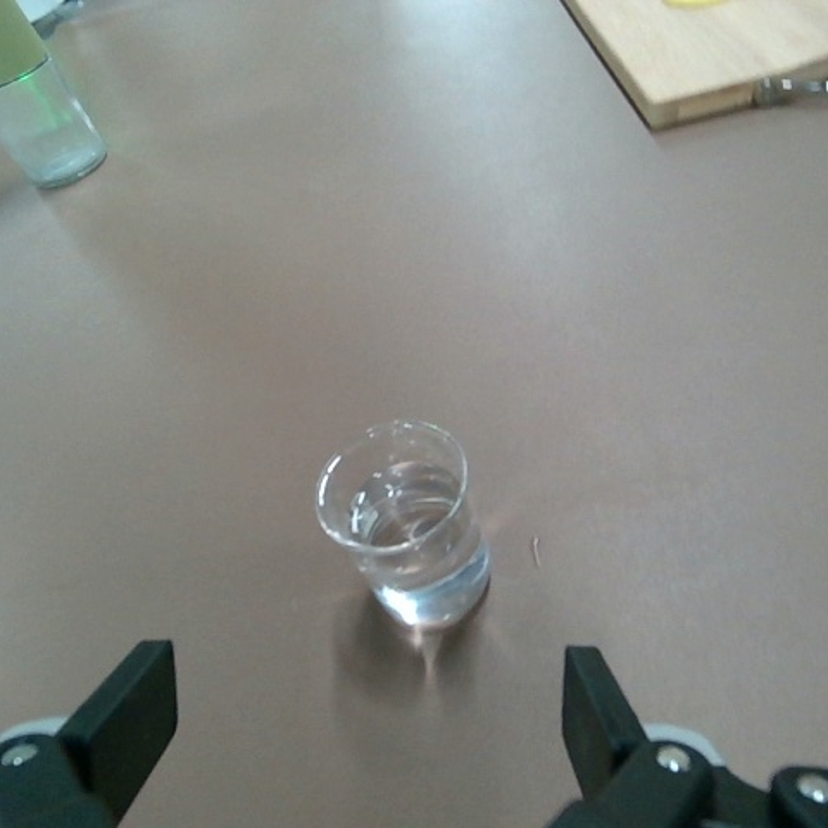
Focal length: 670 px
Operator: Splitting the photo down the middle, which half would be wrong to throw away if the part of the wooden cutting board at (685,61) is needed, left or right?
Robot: right
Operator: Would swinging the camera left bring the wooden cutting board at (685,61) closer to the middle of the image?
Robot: no
